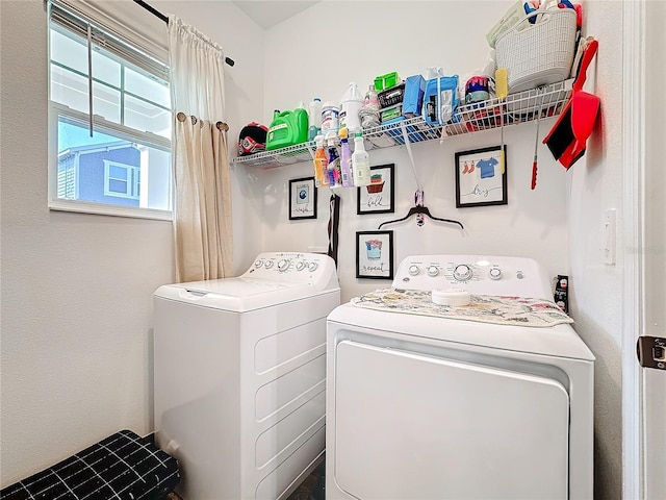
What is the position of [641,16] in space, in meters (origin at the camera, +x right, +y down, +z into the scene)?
(0.65, -0.49, 0.60)

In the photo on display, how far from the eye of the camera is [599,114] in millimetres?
857

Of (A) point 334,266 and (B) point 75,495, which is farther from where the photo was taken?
(A) point 334,266

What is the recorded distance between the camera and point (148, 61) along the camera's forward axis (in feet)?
5.41

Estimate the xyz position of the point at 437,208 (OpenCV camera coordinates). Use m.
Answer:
(0.60, -0.24, 1.64)

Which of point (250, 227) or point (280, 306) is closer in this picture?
point (280, 306)

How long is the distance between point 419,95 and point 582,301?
1.09m

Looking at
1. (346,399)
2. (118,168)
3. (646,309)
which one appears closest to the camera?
(646,309)

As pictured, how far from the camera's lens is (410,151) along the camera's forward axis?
1.58 meters

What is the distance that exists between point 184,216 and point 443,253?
1497 mm

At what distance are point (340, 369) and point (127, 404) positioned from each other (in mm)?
1249

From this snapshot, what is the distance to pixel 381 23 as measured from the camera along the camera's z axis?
1.82m

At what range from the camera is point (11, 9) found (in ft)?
3.81

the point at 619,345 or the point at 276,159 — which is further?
the point at 276,159

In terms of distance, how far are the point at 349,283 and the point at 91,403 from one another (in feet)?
4.79

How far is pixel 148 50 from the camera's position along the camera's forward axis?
161cm

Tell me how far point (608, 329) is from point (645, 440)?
29cm

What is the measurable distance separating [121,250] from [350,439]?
1396mm

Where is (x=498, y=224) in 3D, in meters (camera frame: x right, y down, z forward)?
(0.86, -0.13, 1.49)

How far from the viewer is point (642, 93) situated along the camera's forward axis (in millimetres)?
589

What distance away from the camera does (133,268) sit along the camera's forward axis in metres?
1.51

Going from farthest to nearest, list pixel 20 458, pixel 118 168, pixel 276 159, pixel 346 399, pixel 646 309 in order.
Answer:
1. pixel 276 159
2. pixel 118 168
3. pixel 20 458
4. pixel 346 399
5. pixel 646 309

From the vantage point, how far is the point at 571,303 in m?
1.24
